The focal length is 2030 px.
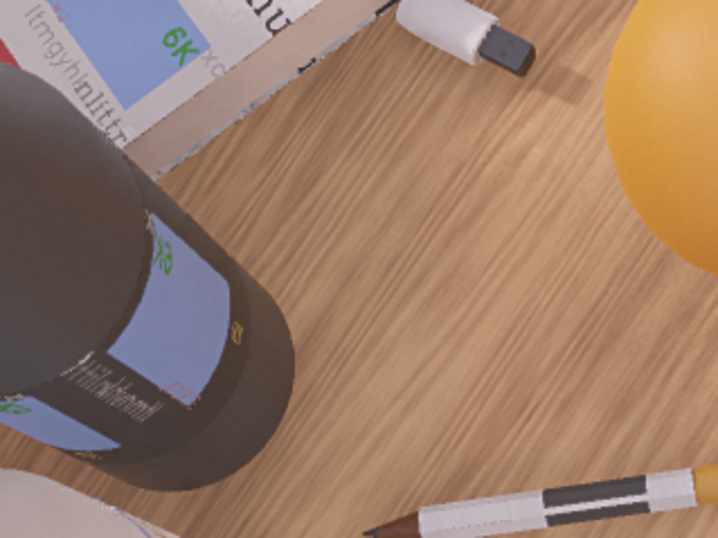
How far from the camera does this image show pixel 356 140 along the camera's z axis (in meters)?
0.52

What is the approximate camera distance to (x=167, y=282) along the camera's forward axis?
407 mm

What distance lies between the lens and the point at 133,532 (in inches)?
14.59

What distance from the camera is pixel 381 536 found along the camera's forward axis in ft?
1.58

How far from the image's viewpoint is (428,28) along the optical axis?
508 mm

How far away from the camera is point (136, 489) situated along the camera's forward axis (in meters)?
0.50

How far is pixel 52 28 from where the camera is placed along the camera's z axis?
51.2 cm

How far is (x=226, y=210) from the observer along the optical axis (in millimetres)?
518

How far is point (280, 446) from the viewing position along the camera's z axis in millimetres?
498
